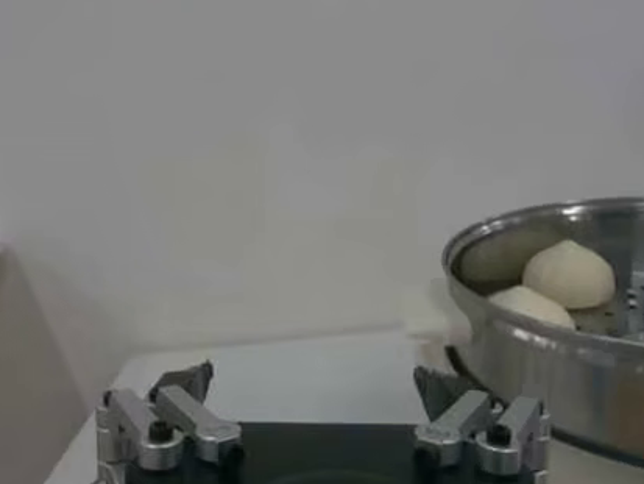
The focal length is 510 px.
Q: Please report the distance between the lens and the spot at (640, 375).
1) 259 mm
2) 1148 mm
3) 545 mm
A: 1)
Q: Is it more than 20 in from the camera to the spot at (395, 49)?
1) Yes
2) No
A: 1)
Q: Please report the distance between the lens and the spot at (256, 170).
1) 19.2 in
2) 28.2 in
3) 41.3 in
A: 2)
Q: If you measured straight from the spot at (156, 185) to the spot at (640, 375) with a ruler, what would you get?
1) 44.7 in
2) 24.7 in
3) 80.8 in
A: 2)
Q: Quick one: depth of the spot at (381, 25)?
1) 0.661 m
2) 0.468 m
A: 1)
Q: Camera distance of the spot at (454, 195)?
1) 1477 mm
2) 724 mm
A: 2)
